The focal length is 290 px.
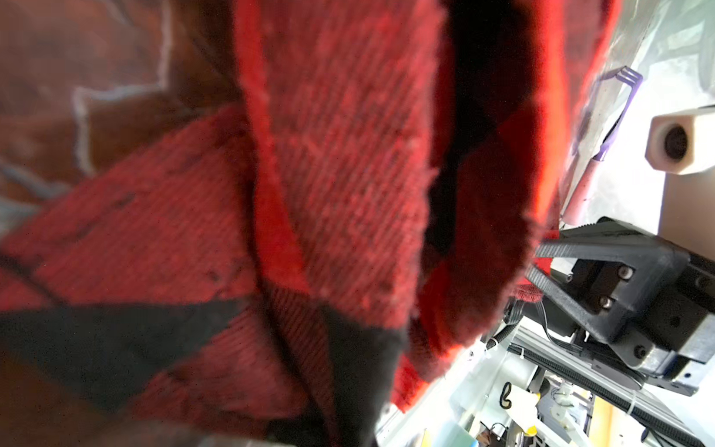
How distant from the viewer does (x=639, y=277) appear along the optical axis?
0.612ft

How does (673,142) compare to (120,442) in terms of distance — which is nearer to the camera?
(120,442)

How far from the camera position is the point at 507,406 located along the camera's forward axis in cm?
66.4

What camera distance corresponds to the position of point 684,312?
6.80 inches

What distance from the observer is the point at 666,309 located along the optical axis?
182mm

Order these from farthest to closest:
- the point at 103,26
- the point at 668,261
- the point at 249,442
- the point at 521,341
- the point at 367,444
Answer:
the point at 521,341
the point at 668,261
the point at 249,442
the point at 367,444
the point at 103,26

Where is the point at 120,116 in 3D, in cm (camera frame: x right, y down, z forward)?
(-3.2, -1.4, 3.9)

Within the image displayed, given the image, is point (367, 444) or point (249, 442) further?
point (249, 442)

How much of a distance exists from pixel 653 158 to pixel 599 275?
76 mm

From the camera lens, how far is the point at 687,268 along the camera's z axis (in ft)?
0.59

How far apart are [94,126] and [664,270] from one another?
262 mm

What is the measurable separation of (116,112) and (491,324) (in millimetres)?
78

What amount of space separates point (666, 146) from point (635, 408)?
2.109 ft

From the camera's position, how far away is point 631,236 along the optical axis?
0.649 feet

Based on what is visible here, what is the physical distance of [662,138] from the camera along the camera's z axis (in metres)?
0.19

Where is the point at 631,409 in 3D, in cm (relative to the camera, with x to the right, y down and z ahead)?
(51.7, 33.1, 57.1)

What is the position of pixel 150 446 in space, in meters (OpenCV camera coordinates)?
(-0.046, 0.046, 0.060)

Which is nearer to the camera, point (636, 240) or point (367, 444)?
point (367, 444)

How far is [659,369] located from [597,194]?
0.49m

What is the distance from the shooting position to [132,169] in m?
0.04

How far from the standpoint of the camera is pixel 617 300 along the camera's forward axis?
194 millimetres

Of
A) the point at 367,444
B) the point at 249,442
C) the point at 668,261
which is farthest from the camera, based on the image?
the point at 668,261
